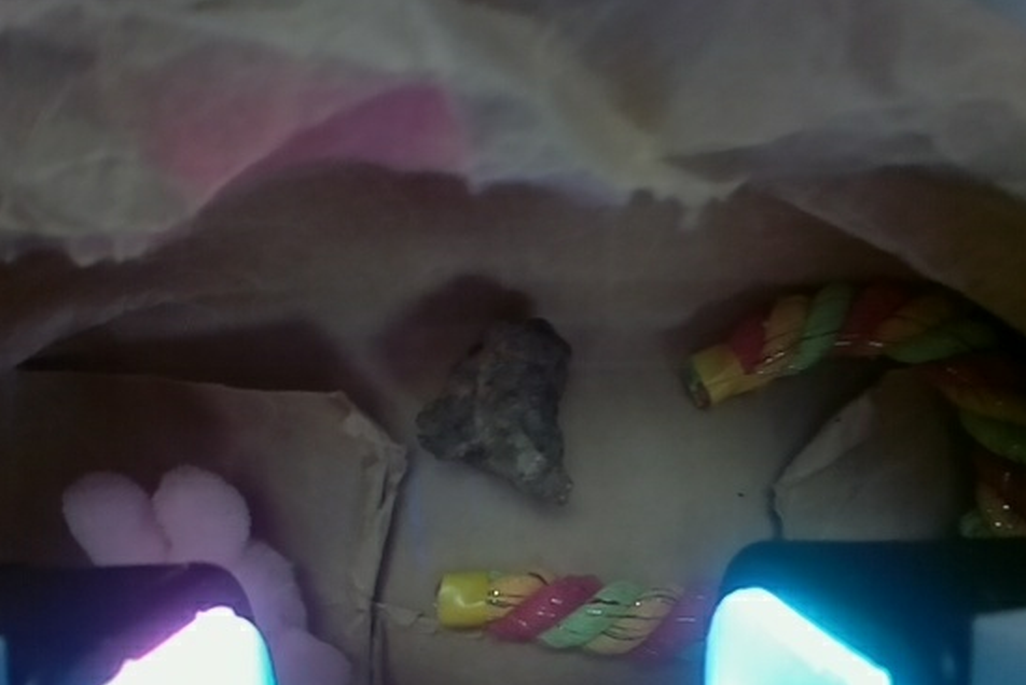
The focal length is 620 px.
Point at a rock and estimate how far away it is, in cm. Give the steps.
Position in the image: (491, 422)
Opposite edges: (487, 471), (548, 322)
Size in pixels = √((548 − 487)² + (471 − 322)²) = 161 px
True size ≈ 3.6 cm
Depth = focal length × true size ÷ size in pixels = 620 × 3.6 ÷ 161 = 13.9 cm
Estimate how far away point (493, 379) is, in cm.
12.9
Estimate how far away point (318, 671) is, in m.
0.13
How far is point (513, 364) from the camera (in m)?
0.13
